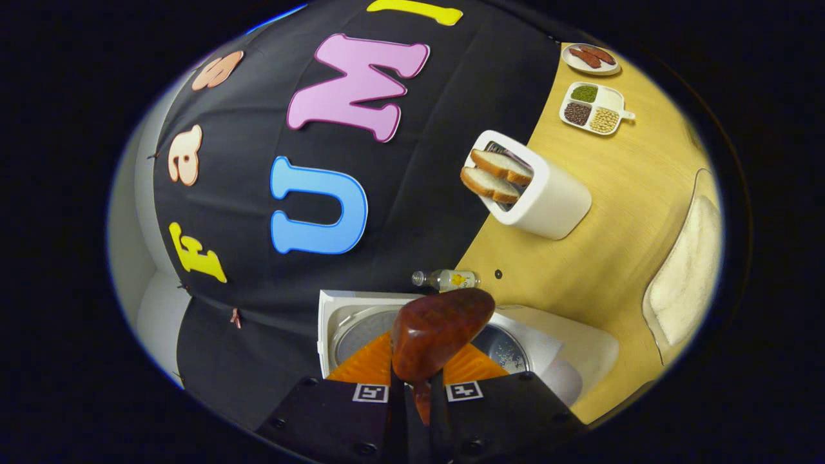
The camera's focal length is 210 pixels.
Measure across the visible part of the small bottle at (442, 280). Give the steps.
Real size ≈ 18.7 cm
Edge pixels: (412, 280), (479, 280)
Size in the image = 479 - 412 = 67 px
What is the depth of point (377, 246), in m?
0.620
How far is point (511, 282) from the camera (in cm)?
45.1
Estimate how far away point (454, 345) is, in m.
0.073
